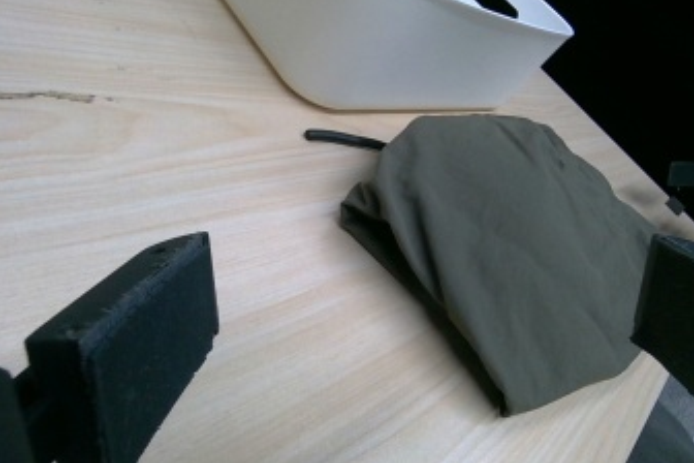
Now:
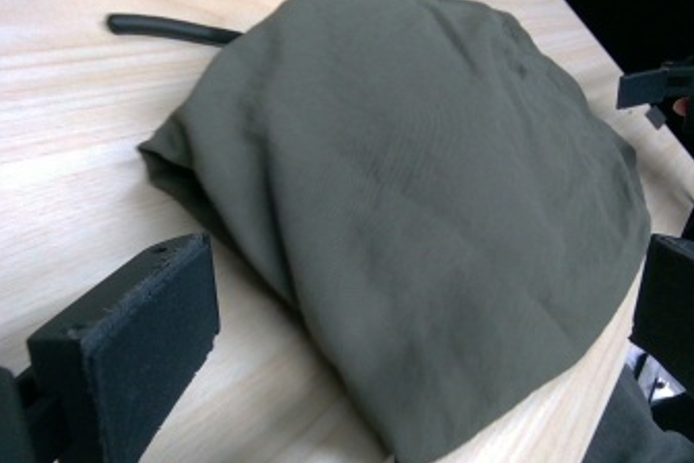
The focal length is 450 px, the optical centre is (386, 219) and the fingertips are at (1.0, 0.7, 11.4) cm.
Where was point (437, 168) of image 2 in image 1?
[516, 220]
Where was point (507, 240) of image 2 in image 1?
[564, 269]
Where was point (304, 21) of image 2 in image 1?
[426, 131]
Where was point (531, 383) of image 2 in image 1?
[588, 372]
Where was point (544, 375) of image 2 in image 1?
[597, 369]
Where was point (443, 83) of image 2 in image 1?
[513, 170]
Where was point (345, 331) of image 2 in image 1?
[471, 312]
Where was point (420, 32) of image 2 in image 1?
[495, 138]
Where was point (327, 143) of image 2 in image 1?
[450, 203]
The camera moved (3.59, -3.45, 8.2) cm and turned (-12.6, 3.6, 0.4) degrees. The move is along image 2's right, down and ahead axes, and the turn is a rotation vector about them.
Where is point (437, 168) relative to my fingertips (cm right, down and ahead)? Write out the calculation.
Match in image 1: (516, 220)
Lens distortion: small
Corrected for the turn = (516, 220) rotated by (12.6, -3.6, -0.4) degrees = (488, 119)
Parallax in x = 488 − 437 = 51 px
Pixels from centre = 488 − 386 = 102 px
Depth = (focal length × move right − pixels from centre × move ahead) / parallax = (450 × 3.59 − 102 × 8.2) / 51 = (1615.5 − 836.4) / 51 = 779.1 / 51 = 15.3 cm
Right of the camera = (x − centre x) × depth / focal length = (437 − 386) × 15.3 / 450 = 1.7 cm
Down from the camera = (y − centre y) × depth / focal length = (168 − 219) × 15.3 / 450 = -1.7 cm
Offset = (right, down, depth) − fingertips = (1.7, -1.7, 15.3) − (1.0, 0.7, 11.4) = (0.7, -2.4, 3.9) cm
Between the fingers? no
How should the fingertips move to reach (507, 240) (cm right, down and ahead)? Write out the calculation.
Match in image 1: (564, 269)
Lens distortion: small
Corrected for the turn = (564, 269) rotated by (12.6, -3.6, -0.4) degrees = (532, 168)
Parallax in y = 168 − 240 = -72 px
Pixels from centre = 168 − 219 = -51 px
Depth = (focal length × move down − pixels from centre × move ahead) / parallax = (450 × (-3.45) − (-51) × 8.2) / (-72) = (-1552.5 − (-418.2)) / (-72) = -1134.3 / (-72) = 15.8 cm
Right of the camera = (x − centre x) × depth / focal length = (507 − 386) × 15.8 / 450 = 4.2 cm
Down from the camera = (y − centre y) × depth / focal length = (240 − 219) × 15.8 / 450 = 0.7 cm
Offset = (right, down, depth) − fingertips = (4.2, 0.7, 15.8) − (1.0, 0.7, 11.4) = (3.2, 0.0, 4.4) cm
Between the fingers? no
